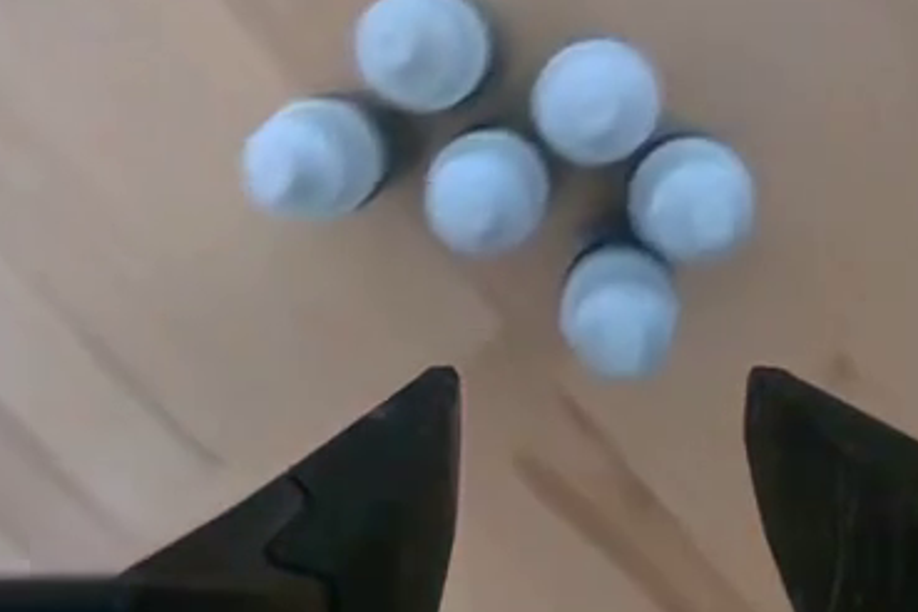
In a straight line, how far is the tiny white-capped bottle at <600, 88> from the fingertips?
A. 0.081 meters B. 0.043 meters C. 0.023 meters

B

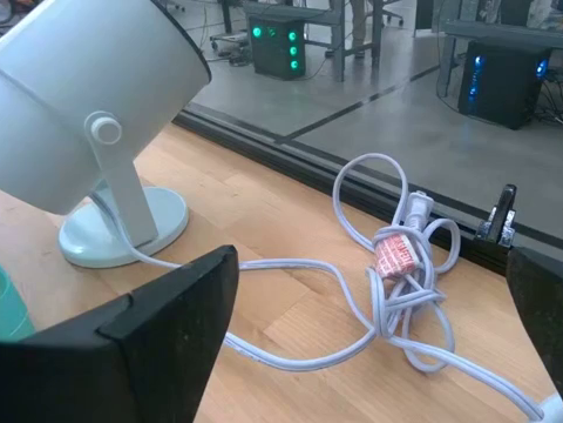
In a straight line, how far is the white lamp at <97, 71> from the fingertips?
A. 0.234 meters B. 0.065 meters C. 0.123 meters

A

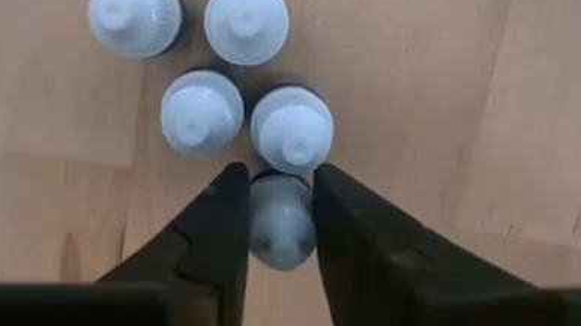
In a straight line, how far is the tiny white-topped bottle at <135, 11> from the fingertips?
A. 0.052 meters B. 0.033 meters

A

